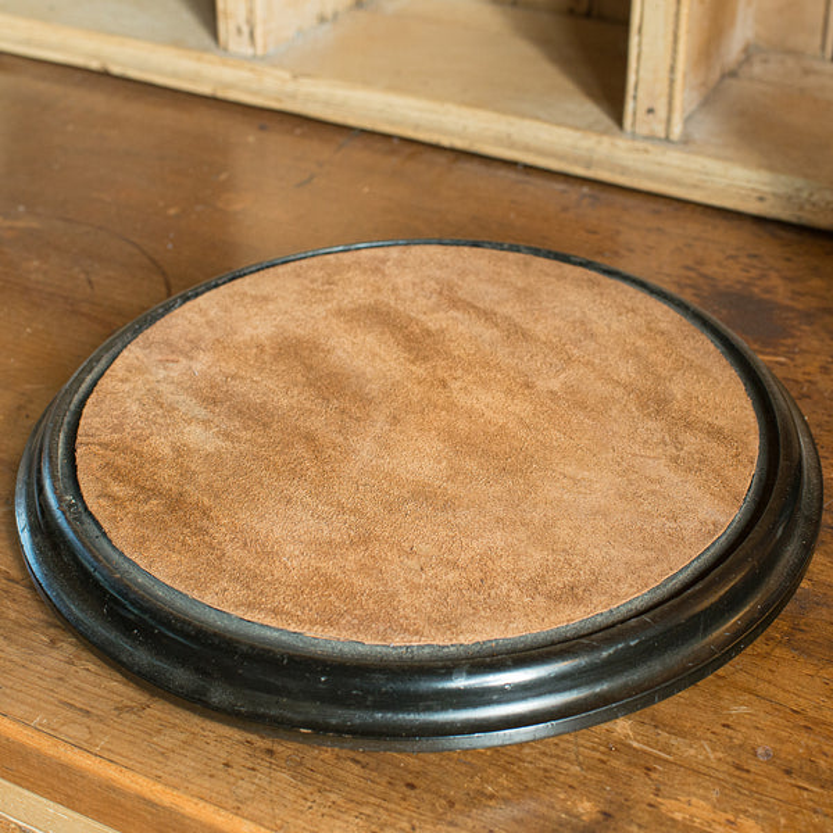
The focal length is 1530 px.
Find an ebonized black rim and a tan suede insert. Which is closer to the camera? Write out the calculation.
Ebonized black rim: pixel (426, 672), depth ~ 54.6 cm
Tan suede insert: pixel (415, 446), depth ~ 64.7 cm
Compare the depths: 54.6 < 64.7
Closer: ebonized black rim
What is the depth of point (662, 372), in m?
0.694
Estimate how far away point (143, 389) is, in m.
0.679
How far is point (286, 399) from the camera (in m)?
0.676
